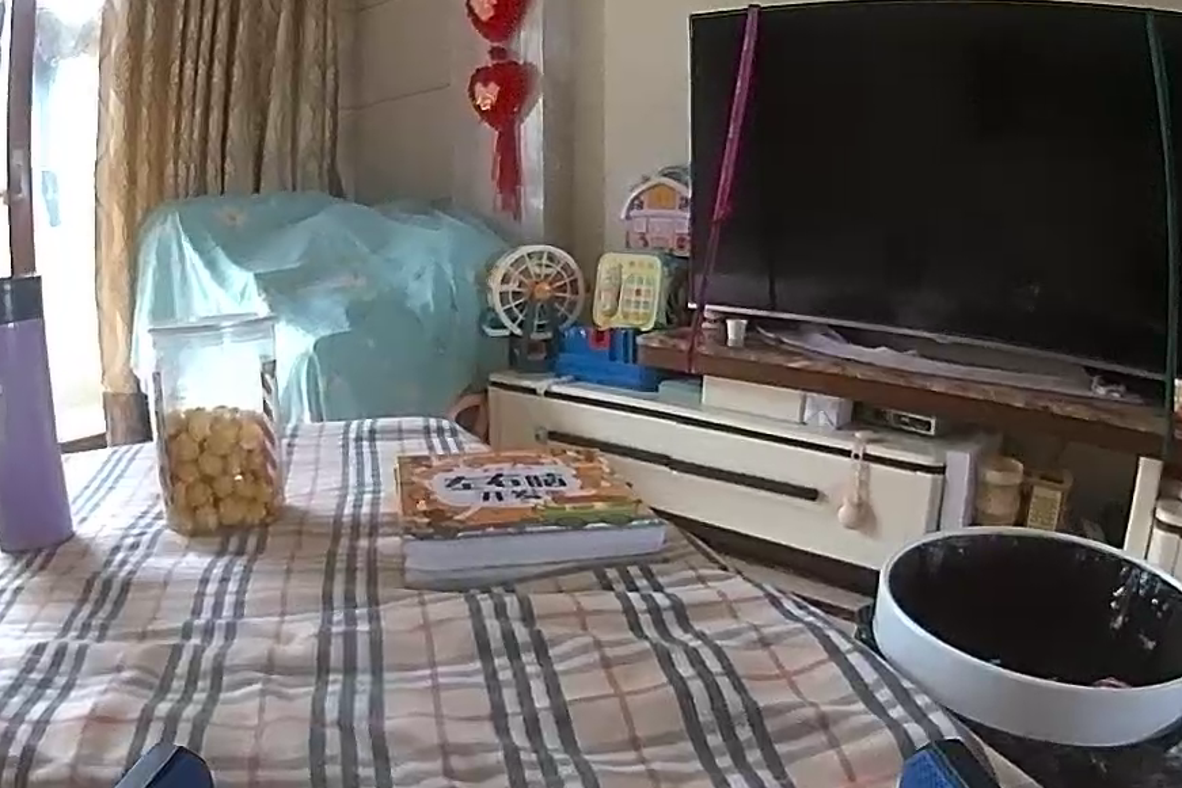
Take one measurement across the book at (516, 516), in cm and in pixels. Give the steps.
Actual size ≈ 15.5 cm
Opposite edges: (403, 524), (646, 507)
Size in the image = √((646 - 403)² + (524 - 507)²) = 244 px
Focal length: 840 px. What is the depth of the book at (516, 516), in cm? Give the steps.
Distance from the camera = focal length × actual size / size in the image = 840 × 15.5 / 244 = 53.4 cm
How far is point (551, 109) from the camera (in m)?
2.15
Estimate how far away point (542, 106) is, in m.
2.13
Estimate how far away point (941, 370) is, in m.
1.49
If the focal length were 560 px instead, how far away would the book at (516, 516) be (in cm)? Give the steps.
Distance from the camera = focal length × actual size / size in the image = 560 × 15.5 / 244 = 35.6 cm
